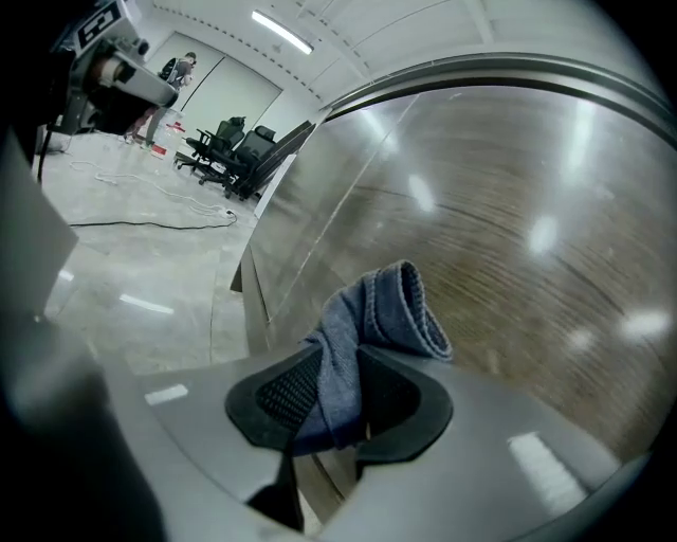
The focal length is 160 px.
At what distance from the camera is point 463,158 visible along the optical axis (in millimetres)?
97

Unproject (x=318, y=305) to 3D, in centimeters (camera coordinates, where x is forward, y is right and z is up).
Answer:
(16.1, -2.5, -3.9)

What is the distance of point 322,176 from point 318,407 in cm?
31.0

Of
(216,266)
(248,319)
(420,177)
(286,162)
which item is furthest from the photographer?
(286,162)

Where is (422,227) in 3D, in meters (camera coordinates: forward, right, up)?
(0.109, 0.059, 0.030)

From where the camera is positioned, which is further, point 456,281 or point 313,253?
point 313,253

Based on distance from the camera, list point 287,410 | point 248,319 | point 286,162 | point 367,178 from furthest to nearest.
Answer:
1. point 286,162
2. point 248,319
3. point 367,178
4. point 287,410

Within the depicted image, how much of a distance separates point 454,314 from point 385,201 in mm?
113

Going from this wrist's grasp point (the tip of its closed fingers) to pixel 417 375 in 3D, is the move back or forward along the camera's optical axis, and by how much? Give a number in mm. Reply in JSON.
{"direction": "back", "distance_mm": 44}

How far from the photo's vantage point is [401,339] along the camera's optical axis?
91 mm

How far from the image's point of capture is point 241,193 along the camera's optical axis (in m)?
2.021

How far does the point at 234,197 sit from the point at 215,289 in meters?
1.974

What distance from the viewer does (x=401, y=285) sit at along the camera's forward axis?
0.100m

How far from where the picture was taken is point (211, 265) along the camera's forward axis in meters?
0.542

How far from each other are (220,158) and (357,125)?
6.902ft

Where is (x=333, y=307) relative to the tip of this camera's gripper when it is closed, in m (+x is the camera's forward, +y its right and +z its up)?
(0.008, 0.000, 0.024)

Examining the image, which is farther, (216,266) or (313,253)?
(216,266)

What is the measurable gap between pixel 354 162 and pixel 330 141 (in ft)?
0.536

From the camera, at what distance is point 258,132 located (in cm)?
166.3

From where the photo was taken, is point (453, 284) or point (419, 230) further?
point (419, 230)

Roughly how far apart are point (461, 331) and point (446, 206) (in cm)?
8.5

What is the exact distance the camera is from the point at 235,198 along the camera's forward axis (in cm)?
175.4

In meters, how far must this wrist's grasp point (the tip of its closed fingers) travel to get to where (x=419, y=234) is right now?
0.100

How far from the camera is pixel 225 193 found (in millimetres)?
1605

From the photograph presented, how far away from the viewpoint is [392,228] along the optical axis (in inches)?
5.03

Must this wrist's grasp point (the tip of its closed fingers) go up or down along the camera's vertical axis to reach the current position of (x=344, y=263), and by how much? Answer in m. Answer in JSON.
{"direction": "up", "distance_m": 0.057}

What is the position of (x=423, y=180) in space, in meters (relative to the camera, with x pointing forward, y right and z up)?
(0.119, 0.070, 0.076)
